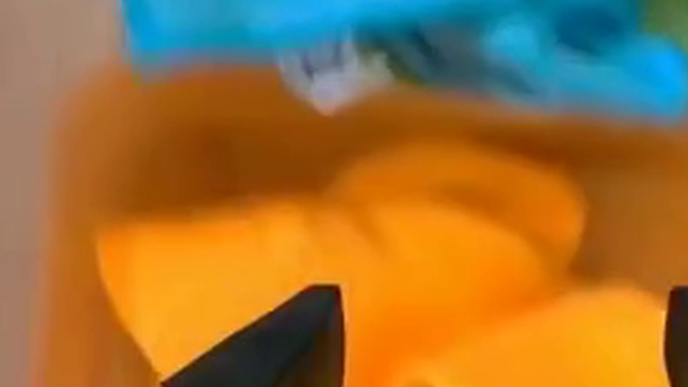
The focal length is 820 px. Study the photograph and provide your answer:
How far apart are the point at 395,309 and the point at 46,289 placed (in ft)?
0.380

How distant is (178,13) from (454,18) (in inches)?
2.99

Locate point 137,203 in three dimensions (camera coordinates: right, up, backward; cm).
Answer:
(-6.4, -0.3, -26.8)

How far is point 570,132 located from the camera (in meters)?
0.282

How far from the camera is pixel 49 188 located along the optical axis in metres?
0.269

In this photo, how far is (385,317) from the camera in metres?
0.220

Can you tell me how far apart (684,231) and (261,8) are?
18.9 cm

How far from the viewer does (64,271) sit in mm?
267

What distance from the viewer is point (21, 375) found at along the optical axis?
26.7 centimetres

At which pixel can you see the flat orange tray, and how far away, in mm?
(84,233), 267 mm

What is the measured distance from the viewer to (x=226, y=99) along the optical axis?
27.1 centimetres

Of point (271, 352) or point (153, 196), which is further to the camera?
point (153, 196)

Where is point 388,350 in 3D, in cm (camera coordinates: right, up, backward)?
(1.2, -4.1, -21.7)

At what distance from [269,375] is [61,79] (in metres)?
0.214

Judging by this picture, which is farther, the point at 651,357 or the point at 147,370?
the point at 147,370

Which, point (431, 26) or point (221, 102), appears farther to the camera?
point (221, 102)

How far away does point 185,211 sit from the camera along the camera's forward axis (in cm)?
27.1

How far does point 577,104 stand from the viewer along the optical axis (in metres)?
0.228
